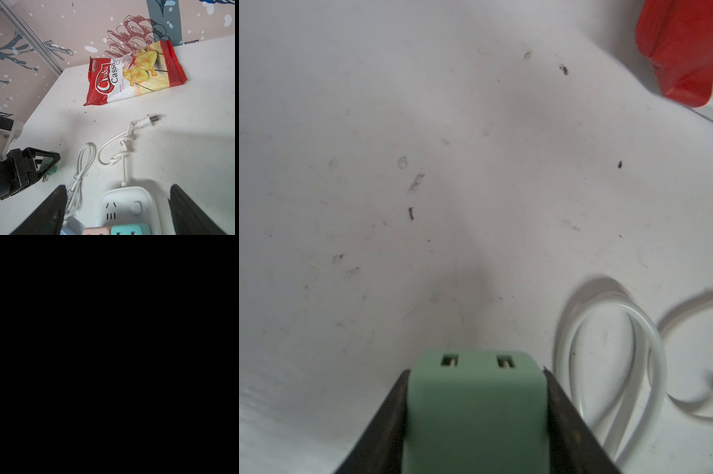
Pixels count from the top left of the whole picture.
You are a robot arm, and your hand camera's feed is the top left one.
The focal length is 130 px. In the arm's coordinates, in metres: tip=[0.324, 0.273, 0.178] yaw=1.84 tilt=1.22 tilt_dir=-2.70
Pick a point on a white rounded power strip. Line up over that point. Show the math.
White rounded power strip: pixel (126, 203)
Going straight down, the gripper lands at: (158, 213)
Offset right in the picture: about -0.047 m
Offset up in the picture: about 0.015 m
Picture right, in the arm's axes = (cos(yaw), sin(yaw)) = (cos(1.84), sin(1.84)) = (-0.266, 0.964)
Picture up, in the arm's axes = (-sin(yaw), cos(yaw)) = (-0.964, -0.266)
Move = offset right * picture right + offset up * picture up = -0.047 * (-0.266, 0.964) + 0.015 * (-0.964, -0.266) = (-0.002, -0.049) m
Goal = tip + move = (0.324, 0.273) + (-0.002, -0.049) = (0.322, 0.224) m
Length of the move = sqrt((-0.002)^2 + (-0.049)^2) = 0.049 m
Lined up already (within 0.02 m)? 0.049 >= 0.02, so no
